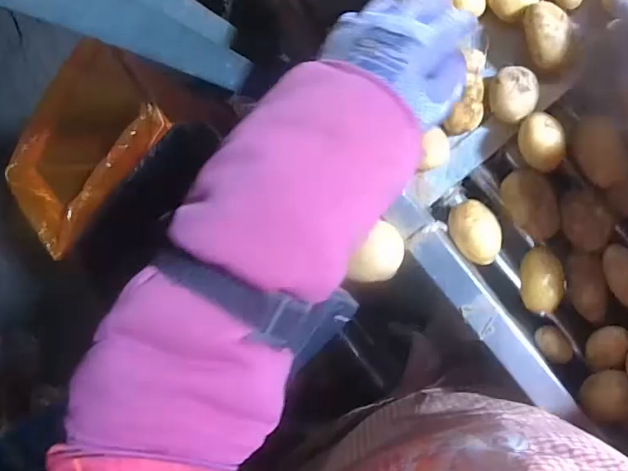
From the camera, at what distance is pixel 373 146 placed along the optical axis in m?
0.257

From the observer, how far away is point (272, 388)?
0.877 feet

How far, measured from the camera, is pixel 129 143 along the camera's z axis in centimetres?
67.5

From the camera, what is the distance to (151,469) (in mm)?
209

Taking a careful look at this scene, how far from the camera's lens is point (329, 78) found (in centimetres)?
25.2

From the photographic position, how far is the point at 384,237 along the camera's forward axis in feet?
1.190

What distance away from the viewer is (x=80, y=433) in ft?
0.707

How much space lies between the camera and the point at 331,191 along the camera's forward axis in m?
0.252

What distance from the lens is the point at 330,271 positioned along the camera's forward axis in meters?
0.261
